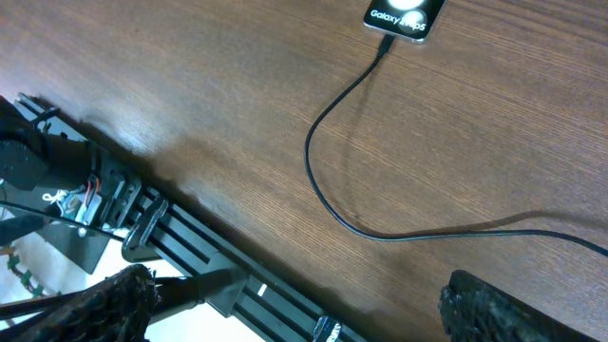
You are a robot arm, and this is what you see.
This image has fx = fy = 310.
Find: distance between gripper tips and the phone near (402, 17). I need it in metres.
The phone near (402, 17) lies roughly 0.317 metres from the fingertips.
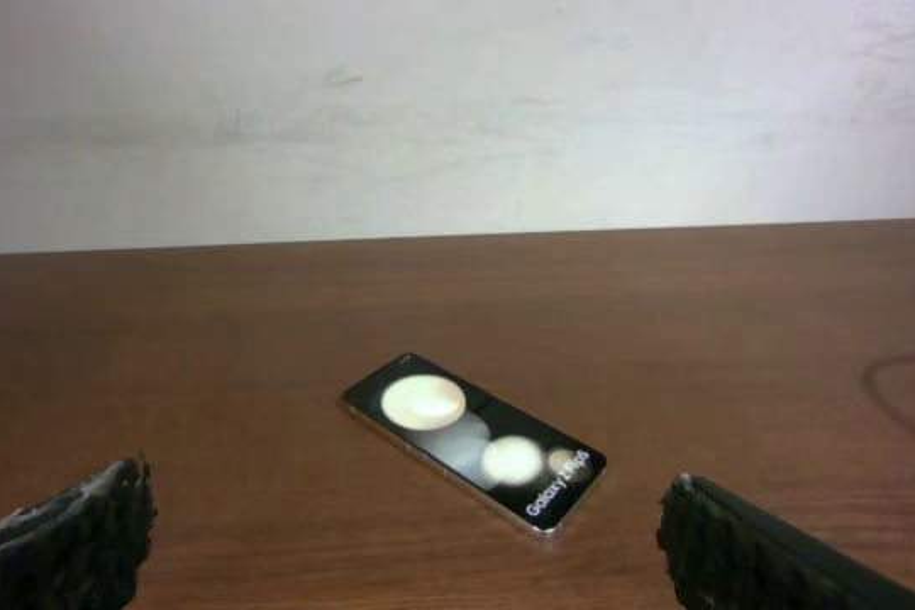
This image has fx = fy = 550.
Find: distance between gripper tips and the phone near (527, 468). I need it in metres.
The phone near (527, 468) lies roughly 0.242 metres from the fingertips.
